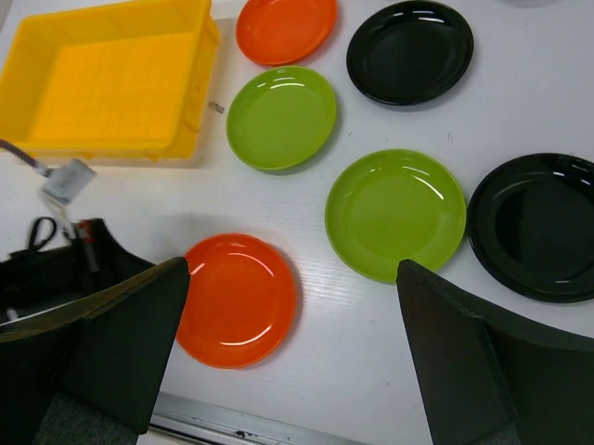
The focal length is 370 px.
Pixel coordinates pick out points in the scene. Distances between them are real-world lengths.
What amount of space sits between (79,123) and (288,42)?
369 mm

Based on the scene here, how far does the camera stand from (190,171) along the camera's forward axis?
507 mm

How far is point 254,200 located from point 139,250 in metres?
0.178

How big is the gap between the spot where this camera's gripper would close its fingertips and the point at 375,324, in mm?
268

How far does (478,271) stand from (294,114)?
0.292 meters

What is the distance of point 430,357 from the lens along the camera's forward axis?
0.358 feet

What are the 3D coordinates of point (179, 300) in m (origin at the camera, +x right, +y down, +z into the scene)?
(-0.048, 0.031, 0.140)

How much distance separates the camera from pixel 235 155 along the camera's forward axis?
0.494 m

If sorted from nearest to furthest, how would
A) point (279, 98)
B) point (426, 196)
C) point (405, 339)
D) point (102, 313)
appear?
point (102, 313) < point (405, 339) < point (426, 196) < point (279, 98)

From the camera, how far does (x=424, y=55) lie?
0.448 meters

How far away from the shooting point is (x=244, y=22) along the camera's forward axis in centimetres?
53.4

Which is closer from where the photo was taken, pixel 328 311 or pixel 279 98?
pixel 328 311

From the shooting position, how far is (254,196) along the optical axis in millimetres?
469

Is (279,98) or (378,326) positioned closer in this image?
(378,326)

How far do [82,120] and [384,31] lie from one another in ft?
1.616

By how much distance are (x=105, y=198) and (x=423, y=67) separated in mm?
478

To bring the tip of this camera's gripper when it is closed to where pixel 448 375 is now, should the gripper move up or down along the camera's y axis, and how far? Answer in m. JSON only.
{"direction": "down", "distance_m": 0.022}

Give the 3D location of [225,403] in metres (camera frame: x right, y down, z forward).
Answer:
(-0.090, 0.208, 0.409)

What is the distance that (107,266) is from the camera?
0.363 meters

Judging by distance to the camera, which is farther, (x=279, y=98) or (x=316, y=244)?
(x=279, y=98)

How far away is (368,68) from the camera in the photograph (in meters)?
0.465

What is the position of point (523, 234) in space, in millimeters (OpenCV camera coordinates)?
(221, 14, 365)

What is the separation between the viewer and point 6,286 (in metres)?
0.311

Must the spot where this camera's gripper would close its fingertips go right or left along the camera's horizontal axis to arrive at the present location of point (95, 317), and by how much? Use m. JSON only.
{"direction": "left", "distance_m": 0.044}

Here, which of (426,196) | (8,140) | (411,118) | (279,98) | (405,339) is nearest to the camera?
(405,339)

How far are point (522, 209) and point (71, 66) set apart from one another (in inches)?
29.09

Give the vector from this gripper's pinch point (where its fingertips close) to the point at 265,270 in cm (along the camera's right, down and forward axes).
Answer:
(-4.1, 4.0, 28.3)
